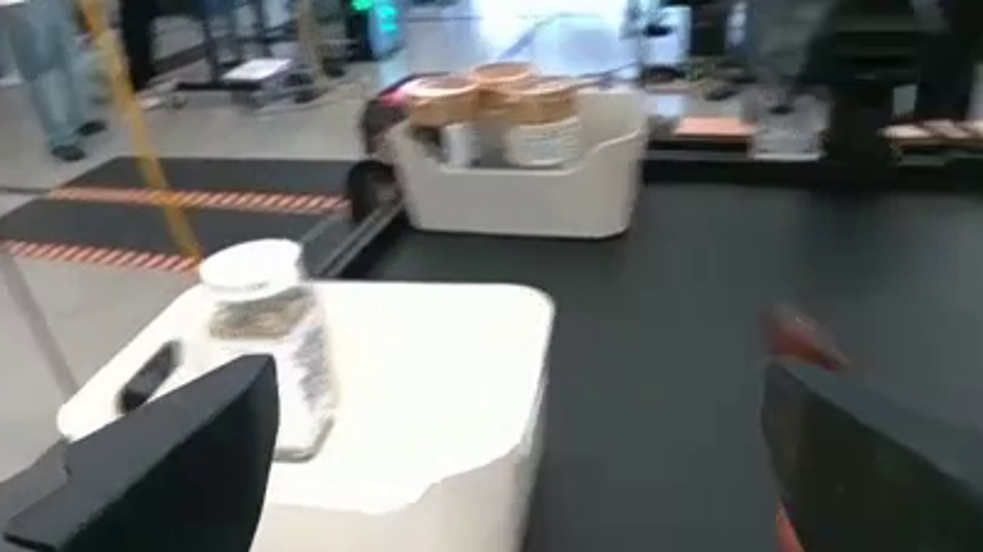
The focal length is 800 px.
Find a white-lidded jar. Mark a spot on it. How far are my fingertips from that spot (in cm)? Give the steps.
Where the fingertips would meet: pixel (521, 403), depth: about 11.0 cm
White-lidded jar: pixel (269, 319), depth: about 38.6 cm
Ahead = object depth - fingertip depth = 38.6 - 11.0 = 27.6 cm
Right of the fingertips: about -9.6 cm
Down from the fingertips: about 0.8 cm
Total distance = sqrt(ahead^2 + right^2 + down^2) = sqrt(27.6^2 + (-9.6)^2 + 0.8^2) = 29.2 cm
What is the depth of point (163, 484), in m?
0.07
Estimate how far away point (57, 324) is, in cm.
229.2
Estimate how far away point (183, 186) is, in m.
3.25
